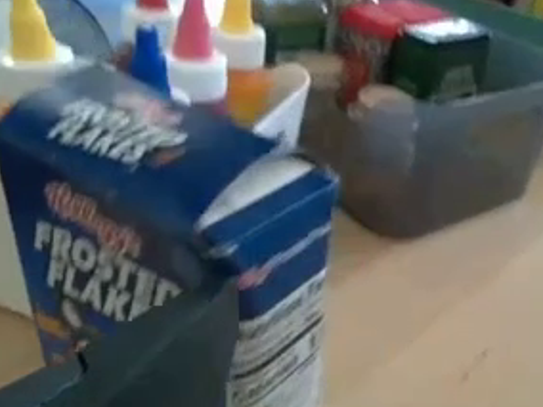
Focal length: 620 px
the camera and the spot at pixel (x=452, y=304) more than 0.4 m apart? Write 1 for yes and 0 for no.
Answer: 0
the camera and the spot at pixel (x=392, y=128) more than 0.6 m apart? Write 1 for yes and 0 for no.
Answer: 0
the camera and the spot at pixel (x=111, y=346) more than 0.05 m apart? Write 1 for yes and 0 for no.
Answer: 1
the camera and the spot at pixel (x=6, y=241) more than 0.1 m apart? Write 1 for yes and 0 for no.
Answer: 1
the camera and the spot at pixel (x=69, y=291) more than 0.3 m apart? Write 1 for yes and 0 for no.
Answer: 0
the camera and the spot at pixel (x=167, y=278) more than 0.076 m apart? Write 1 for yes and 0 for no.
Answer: 1
